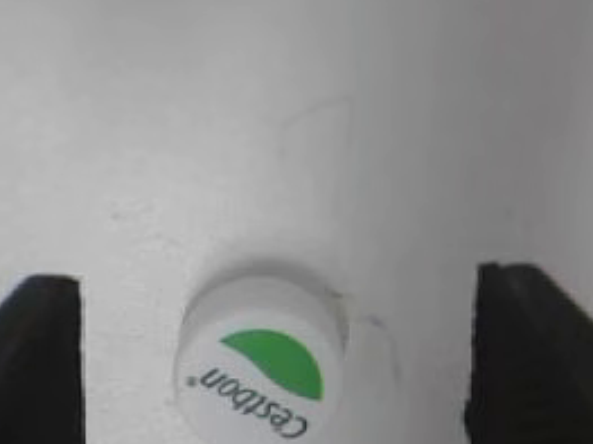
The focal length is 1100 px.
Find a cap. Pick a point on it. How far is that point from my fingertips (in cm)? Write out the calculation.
Where the fingertips would meet: at (283, 353), depth ≈ 12.1 cm
Cap: at (260, 363), depth ≈ 20.0 cm
Ahead = object depth − fingertip depth = 20.0 − 12.1 = 7.9 cm
Right of the fingertips ≈ -0.5 cm
Down from the fingertips ≈ 1.9 cm
Total distance = √(ahead² + right² + down²) = √(7.9² + (-0.5)² + 1.9²) = 8.1 cm
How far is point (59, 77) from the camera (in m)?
0.201
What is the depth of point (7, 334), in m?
0.100
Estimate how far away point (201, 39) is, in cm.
19.9
